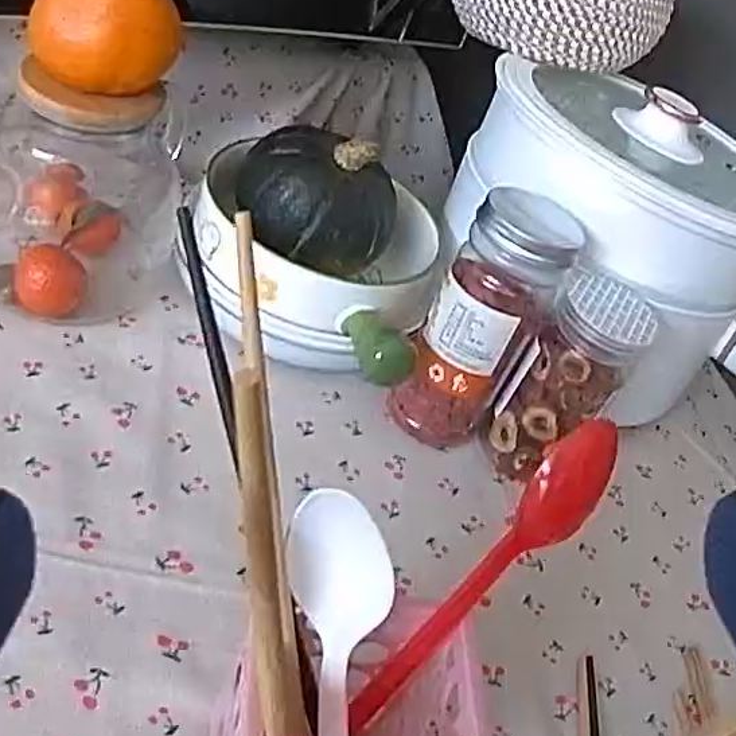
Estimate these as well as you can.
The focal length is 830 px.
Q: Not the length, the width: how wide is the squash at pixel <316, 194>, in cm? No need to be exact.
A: 9 cm.
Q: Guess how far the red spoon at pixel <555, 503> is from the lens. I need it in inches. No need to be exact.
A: 9 in.
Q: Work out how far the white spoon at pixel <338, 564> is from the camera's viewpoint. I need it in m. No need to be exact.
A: 0.24 m.
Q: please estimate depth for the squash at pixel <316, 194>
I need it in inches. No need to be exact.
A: 18 in.
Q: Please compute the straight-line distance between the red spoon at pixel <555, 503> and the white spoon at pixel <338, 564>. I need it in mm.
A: 67 mm.
